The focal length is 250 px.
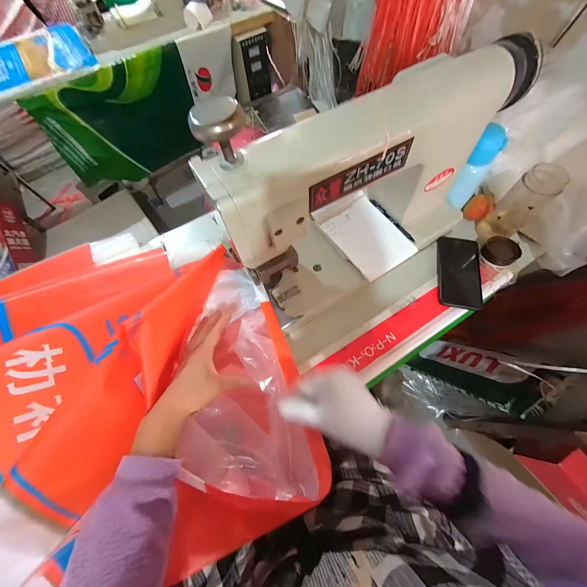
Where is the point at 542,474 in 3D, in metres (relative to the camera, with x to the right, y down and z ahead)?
(0.639, 0.463, 0.635)

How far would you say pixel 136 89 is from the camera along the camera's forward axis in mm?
1113

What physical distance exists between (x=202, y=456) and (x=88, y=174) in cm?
163.5

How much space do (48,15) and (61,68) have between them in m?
0.899

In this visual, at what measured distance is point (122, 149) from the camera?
1319 mm

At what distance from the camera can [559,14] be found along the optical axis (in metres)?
0.575

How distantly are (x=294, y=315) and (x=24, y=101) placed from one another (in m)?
1.352

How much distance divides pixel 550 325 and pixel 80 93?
6.384 feet

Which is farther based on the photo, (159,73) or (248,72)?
(248,72)

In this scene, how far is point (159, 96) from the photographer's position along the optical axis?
3.933 feet

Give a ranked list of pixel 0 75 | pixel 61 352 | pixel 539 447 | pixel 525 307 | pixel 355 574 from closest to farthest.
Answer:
pixel 355 574, pixel 61 352, pixel 539 447, pixel 525 307, pixel 0 75

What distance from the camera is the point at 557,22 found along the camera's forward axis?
582 mm

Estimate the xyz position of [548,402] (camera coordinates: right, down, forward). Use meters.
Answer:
(0.643, 0.276, 0.625)

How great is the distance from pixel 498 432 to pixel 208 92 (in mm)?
1886

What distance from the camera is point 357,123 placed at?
0.307 meters

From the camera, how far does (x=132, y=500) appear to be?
24.7 centimetres

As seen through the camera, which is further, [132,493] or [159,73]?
[159,73]

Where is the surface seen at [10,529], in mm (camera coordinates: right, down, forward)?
(-263, 219, 230)

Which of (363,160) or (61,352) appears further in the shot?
(61,352)

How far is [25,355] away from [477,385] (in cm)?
116.4

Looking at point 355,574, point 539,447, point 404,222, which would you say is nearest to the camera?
point 355,574

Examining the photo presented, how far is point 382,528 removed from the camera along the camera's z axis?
34.7 centimetres

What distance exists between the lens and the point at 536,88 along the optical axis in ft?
1.845
